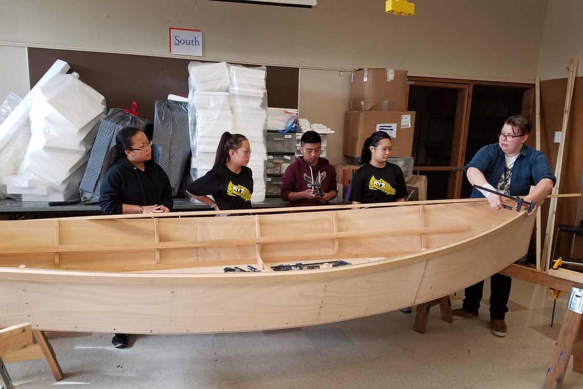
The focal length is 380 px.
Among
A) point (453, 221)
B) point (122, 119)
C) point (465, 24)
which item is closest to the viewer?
point (453, 221)

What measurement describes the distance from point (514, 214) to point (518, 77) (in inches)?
135

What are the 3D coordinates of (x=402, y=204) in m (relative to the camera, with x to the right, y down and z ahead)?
(0.76, 0.07, 2.54)

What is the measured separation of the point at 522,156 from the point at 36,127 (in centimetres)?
372

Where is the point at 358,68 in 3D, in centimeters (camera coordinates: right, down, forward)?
(77, -145, 432)

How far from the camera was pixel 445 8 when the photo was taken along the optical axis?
452 cm

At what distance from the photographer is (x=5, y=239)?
2.14 meters

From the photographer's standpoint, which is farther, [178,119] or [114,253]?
[178,119]

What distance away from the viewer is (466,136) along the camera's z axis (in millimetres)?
4871

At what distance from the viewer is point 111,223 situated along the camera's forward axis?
7.52ft

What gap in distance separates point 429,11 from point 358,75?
1322mm

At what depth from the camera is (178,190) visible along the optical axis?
346 cm

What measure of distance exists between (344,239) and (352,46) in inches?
102

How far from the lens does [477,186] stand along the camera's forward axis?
239 centimetres

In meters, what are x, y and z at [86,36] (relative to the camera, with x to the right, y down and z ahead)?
(-1.92, -1.48, 3.51)

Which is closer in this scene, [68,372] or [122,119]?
[68,372]

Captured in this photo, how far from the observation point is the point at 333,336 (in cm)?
276

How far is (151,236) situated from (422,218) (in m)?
1.85

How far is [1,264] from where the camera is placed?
6.96ft

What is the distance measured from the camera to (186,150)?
3428 mm

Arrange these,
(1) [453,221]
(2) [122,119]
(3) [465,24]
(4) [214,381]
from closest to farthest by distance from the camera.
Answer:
(4) [214,381] < (1) [453,221] < (2) [122,119] < (3) [465,24]

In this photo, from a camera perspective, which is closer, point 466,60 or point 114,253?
point 114,253

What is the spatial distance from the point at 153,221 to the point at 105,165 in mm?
542
